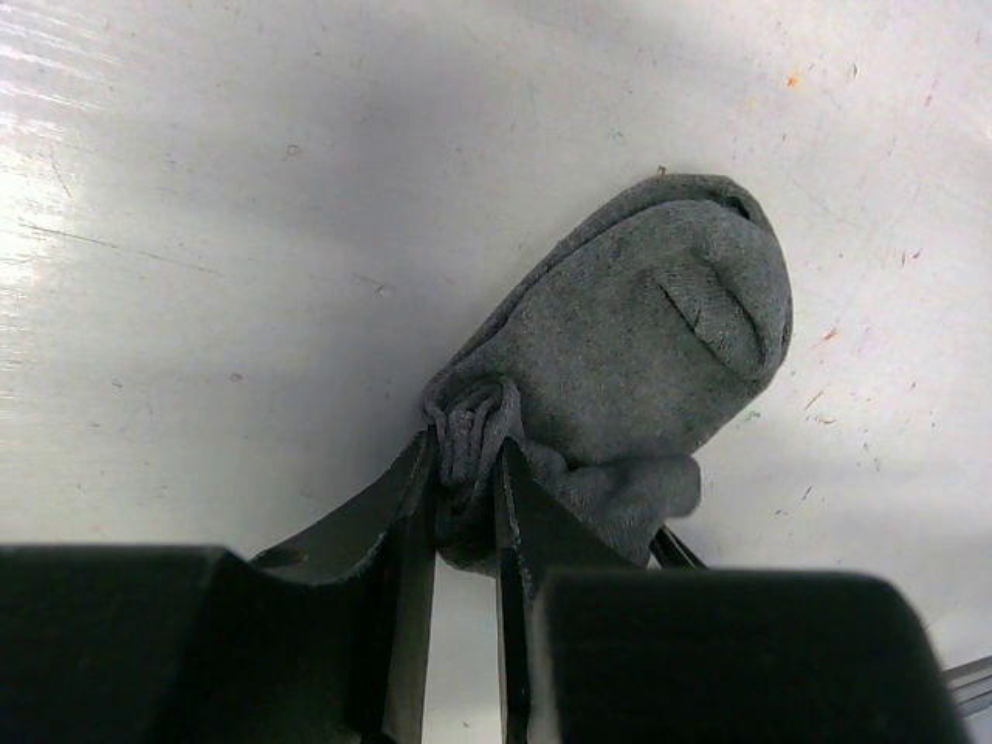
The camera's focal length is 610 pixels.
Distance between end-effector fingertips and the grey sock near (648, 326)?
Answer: Approx. 57 millimeters
